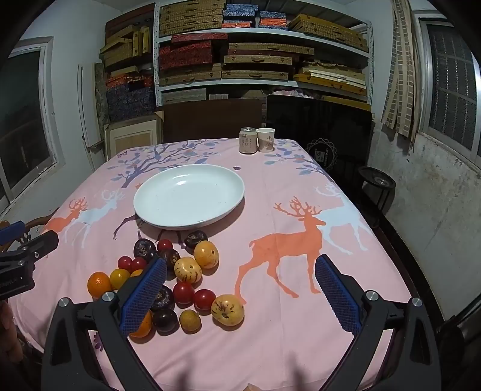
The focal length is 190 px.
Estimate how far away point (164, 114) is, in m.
1.350
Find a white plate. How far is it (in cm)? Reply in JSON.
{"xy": [191, 196], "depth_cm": 43.3}
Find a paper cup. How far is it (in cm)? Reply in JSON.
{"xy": [264, 133], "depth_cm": 63.6}
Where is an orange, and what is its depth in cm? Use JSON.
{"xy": [99, 284], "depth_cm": 19.6}
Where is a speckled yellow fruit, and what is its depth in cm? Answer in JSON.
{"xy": [228, 310], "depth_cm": 19.0}
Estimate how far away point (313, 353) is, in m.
0.159
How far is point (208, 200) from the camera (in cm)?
42.1
